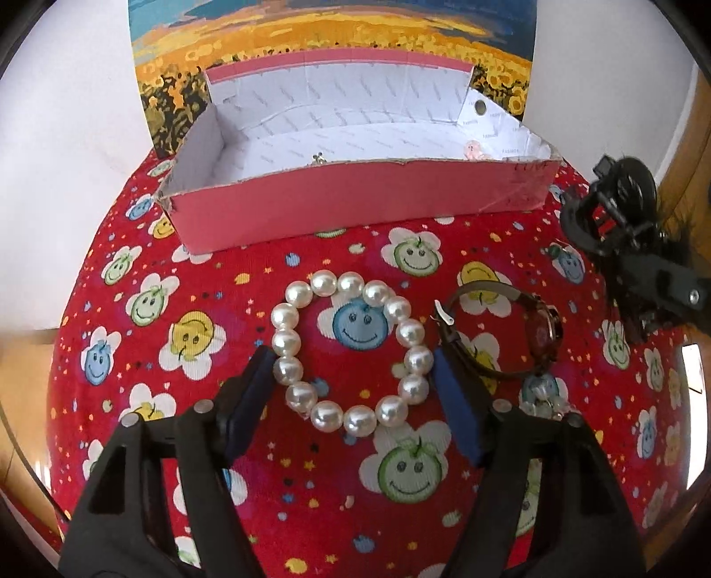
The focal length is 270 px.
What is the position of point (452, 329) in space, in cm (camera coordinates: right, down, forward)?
(4.8, 2.2, 12.2)

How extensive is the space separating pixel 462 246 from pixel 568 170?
0.256 meters

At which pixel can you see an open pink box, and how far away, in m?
[355,200], 0.144 m

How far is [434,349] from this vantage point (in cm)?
12.2

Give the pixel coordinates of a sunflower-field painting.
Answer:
(333, 31)

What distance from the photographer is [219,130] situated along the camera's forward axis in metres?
0.222

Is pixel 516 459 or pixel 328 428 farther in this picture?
pixel 328 428

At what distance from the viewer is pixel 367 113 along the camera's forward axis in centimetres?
25.2

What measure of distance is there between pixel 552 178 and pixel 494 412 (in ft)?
0.617

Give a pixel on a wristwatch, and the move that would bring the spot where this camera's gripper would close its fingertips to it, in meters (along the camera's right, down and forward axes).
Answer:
[507, 337], offset (0.082, -0.007, -0.006)

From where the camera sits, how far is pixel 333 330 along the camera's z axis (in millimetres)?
128

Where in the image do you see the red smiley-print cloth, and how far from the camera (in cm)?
(276,489), 8.4 cm

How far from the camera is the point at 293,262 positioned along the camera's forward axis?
150 millimetres

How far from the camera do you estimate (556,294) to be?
14.0 centimetres

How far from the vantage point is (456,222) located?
0.563ft

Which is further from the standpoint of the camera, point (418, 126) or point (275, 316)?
point (418, 126)

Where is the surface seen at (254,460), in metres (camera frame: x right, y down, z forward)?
(-0.040, 0.074, 0.091)

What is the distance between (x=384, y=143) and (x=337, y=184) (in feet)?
0.432

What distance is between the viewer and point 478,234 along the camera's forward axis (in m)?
0.166

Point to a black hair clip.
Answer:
[622,208]

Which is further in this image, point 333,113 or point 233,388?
point 333,113

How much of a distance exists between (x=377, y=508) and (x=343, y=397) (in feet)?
0.170

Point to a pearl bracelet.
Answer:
(350, 351)
